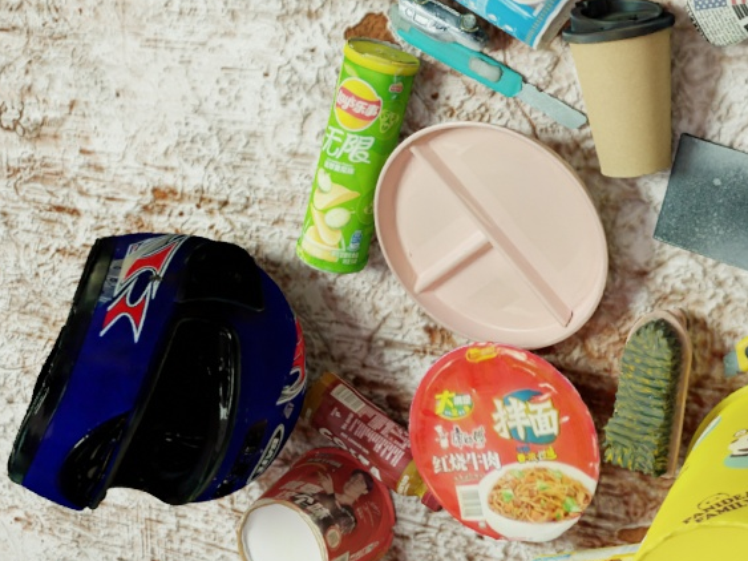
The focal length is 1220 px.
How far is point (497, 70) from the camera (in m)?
1.096
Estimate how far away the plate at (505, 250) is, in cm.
109.6
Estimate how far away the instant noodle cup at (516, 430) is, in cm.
113.6
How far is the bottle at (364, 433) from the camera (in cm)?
120.8
